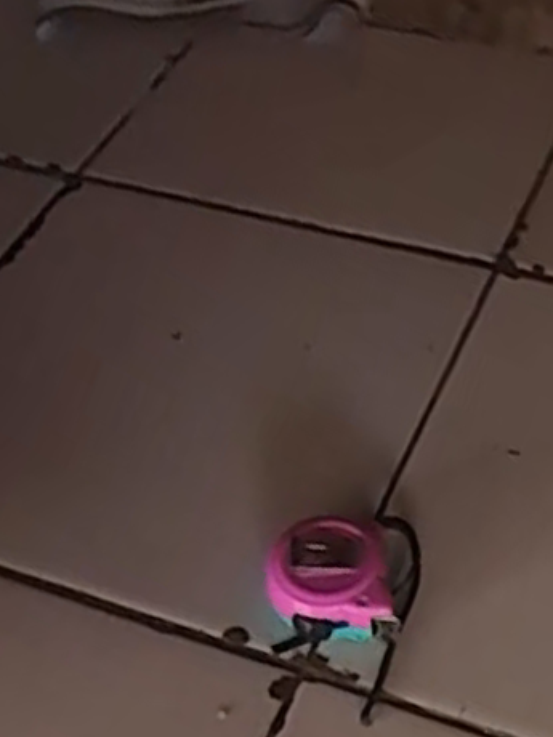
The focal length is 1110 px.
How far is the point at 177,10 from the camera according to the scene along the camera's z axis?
906mm

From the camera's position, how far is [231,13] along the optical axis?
903mm

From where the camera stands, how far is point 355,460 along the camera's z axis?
59.4 centimetres

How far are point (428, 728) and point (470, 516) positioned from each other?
0.119 metres

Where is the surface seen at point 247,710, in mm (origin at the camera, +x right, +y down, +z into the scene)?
(-14, 155, 490)

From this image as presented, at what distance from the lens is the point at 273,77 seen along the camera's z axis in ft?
2.817

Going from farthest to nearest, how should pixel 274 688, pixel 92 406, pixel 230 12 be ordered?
pixel 230 12
pixel 92 406
pixel 274 688

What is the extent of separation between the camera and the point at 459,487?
56.7 centimetres

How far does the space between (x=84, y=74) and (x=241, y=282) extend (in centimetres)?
27.9

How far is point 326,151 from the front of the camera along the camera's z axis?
0.831 meters

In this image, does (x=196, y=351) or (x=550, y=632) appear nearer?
(x=550, y=632)

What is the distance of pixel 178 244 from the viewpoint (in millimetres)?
739

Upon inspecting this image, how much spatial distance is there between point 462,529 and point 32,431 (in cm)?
24.7

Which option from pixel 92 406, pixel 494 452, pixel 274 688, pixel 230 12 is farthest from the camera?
pixel 230 12

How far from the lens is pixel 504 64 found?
32.84 inches

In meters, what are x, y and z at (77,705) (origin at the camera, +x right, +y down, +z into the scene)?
(-0.091, 0.154, 0.500)

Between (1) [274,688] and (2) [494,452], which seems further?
(2) [494,452]

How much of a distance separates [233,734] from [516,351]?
0.281 m

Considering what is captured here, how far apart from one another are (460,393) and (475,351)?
0.037 meters

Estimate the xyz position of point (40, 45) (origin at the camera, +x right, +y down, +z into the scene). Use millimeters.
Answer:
(-176, -240, 899)

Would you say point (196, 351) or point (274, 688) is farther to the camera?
point (196, 351)

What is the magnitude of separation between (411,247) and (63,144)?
0.313 metres

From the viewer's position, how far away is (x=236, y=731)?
0.484 m
